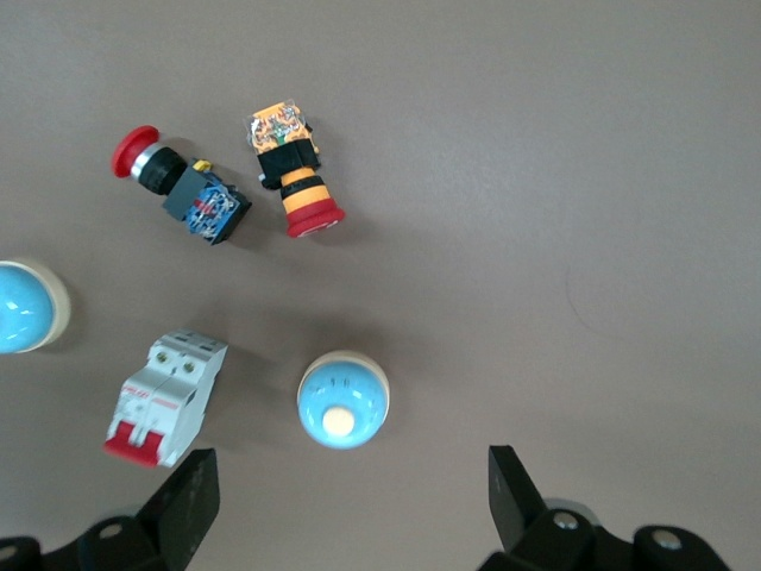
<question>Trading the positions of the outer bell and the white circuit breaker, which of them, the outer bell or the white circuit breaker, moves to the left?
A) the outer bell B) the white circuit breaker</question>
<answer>A</answer>
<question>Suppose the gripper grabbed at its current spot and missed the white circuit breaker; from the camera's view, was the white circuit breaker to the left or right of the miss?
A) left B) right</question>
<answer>A</answer>
